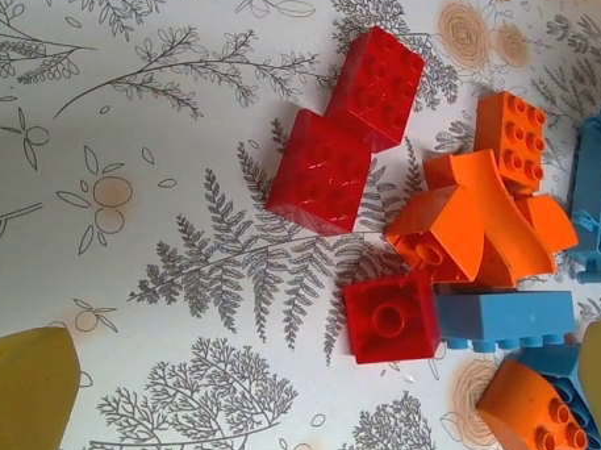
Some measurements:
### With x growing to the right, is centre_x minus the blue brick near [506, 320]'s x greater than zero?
no

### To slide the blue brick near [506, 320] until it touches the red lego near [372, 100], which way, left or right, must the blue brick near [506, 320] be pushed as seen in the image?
left

